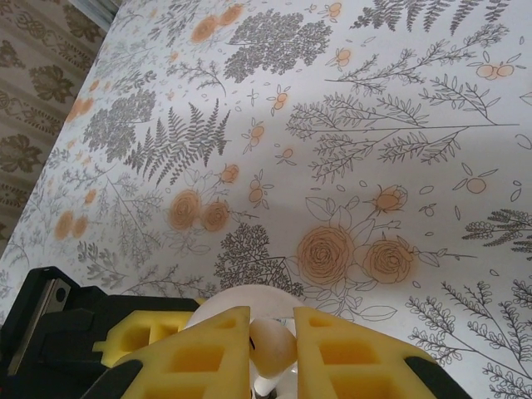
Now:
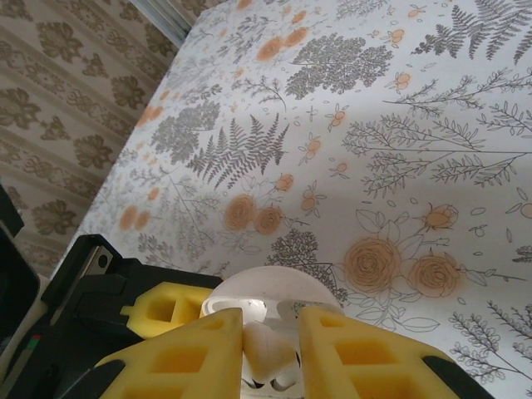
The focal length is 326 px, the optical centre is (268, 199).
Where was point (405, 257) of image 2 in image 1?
[358, 243]
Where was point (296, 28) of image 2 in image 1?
[230, 5]
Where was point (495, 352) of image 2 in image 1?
[452, 334]
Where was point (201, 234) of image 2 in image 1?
[145, 237]
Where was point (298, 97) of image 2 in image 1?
[237, 80]
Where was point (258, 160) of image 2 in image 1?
[200, 151]
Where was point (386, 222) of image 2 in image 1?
[336, 208]
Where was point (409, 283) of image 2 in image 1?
[364, 270]
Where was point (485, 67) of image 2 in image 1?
[423, 40]
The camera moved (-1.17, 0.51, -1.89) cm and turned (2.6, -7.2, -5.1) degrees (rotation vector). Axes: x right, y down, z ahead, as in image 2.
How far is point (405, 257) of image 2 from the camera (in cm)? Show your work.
In image 1: (358, 243)
Lens distortion: small
Corrected for the turn = (358, 243) rotated by (-2.6, 7.2, 5.1) degrees = (400, 271)
Parallax in y = 271 - 257 = 14 px
Pixels from centre = 271 - 199 = 72 px
Depth = (focal length * move down - pixels from centre * move ahead) / parallax = (326 * 0.51 - 72 * (-1.89)) / 14 = (166.26 - (-136.08)) / 14 = 302.34 / 14 = 21.6 cm
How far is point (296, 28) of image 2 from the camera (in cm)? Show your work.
In image 1: (230, 5)
Lens distortion: small
Corrected for the turn = (230, 5) rotated by (-2.6, 7.2, 5.1) degrees = (288, 24)
Parallax in x = 288 - 296 = -8 px, too small to triangulate
Estimated depth ~ 41.7 cm
